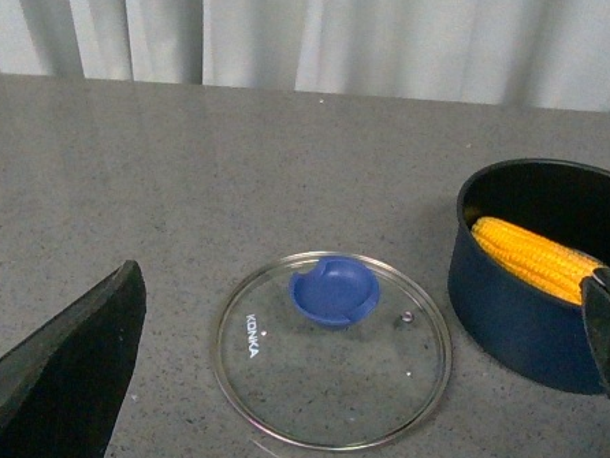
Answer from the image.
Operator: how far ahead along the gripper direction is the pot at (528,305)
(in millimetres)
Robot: 168 mm
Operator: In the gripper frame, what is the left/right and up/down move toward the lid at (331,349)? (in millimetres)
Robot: right 8 mm / down 231 mm
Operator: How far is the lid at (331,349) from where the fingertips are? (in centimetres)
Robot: 29.9 cm
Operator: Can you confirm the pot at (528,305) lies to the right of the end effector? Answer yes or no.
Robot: yes
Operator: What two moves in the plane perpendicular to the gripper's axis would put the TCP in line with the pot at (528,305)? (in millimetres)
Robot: right 126 mm / down 168 mm
